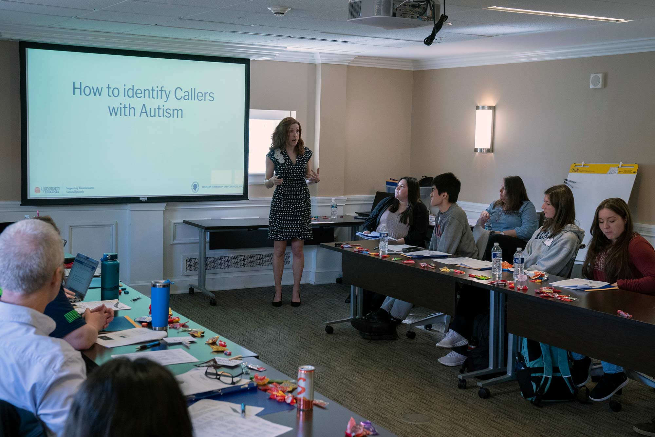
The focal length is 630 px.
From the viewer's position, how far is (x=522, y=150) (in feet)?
21.7

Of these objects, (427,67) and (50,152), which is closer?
(50,152)

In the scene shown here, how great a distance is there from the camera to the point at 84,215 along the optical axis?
6094 mm

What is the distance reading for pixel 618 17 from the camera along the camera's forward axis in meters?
4.43

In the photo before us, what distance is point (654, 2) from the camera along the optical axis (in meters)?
3.88

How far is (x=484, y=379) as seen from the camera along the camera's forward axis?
4297mm

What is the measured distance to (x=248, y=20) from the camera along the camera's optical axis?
16.4 ft

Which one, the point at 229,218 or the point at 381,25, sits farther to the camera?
the point at 229,218

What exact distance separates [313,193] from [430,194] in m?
1.48

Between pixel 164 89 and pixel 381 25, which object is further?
pixel 164 89

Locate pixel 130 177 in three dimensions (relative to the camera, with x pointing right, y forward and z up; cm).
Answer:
(-197, 623, 41)

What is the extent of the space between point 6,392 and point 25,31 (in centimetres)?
465

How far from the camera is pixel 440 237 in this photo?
500cm

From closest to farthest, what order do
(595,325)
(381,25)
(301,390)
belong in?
(301,390)
(595,325)
(381,25)

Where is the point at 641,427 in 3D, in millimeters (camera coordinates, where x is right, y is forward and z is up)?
(1731, 3443, -1149)

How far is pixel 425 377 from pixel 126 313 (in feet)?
7.40

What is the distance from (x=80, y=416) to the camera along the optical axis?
927mm

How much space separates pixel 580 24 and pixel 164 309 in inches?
151

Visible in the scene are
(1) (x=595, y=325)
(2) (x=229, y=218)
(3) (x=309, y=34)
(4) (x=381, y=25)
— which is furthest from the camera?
(2) (x=229, y=218)

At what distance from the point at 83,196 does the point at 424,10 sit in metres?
3.81

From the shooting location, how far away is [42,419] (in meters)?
1.61

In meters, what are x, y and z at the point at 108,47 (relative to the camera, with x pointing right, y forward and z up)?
(-2.08, 5.93, 1.62)

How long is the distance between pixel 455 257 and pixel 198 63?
3436 millimetres
